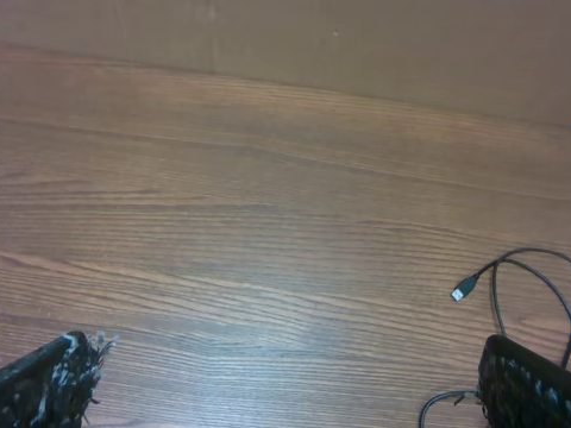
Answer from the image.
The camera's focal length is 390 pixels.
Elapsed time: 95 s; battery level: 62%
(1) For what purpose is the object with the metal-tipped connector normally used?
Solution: Transferring data or supplying power
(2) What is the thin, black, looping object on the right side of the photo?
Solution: It is a cable with a USB connector.
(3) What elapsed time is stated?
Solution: The stated elapsed time is 95 s.
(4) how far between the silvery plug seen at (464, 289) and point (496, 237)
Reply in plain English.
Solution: The direct distance between the silvery plug seen at (464, 289) and point (496, 237) works out to 11 cm.
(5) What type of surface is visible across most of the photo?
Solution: A brown wood-grain surface
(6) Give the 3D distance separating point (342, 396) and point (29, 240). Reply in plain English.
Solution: distance from point (342, 396) to point (29, 240) is roughly 43 cm
